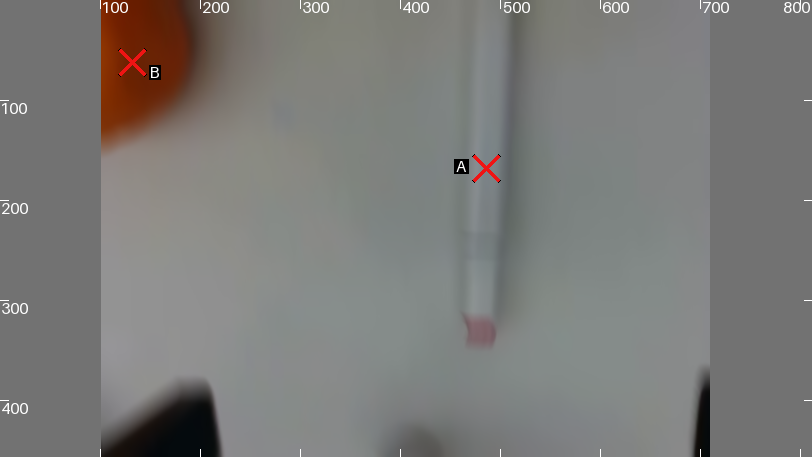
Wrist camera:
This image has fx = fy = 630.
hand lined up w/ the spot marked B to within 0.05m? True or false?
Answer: False
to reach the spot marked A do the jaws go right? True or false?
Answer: True
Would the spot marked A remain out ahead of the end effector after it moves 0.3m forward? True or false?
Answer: False
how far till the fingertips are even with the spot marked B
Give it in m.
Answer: The forward distance from the fingertips along the gripper's axis to the spot marked B is 0.118m.
